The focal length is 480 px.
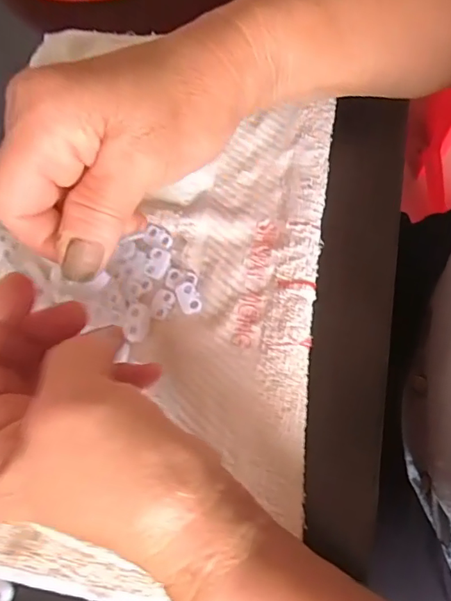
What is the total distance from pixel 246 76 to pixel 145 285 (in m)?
0.136

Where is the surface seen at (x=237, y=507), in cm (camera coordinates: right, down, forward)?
(0.9, 8.4, 19.1)

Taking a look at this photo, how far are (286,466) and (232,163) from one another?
18.8 cm

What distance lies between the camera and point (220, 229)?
302 mm

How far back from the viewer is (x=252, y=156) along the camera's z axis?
1.022ft

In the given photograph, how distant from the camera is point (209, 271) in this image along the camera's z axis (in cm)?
30.0

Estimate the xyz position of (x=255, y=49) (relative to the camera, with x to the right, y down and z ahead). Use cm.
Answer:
(1.8, -10.9, 21.8)

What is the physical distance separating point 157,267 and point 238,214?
58 mm

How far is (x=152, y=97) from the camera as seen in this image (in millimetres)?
200

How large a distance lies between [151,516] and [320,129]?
24.2 cm

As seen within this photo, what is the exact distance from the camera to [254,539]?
0.186m

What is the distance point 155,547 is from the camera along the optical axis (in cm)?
17.6

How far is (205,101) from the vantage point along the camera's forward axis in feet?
0.687

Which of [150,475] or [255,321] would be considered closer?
[150,475]

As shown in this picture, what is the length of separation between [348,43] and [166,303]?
17.2 centimetres

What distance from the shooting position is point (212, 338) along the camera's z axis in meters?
0.286

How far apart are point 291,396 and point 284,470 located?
0.040 metres

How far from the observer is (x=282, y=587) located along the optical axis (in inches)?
7.03

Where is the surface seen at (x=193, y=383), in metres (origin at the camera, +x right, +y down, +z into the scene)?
(-0.012, 0.049, 0.280)
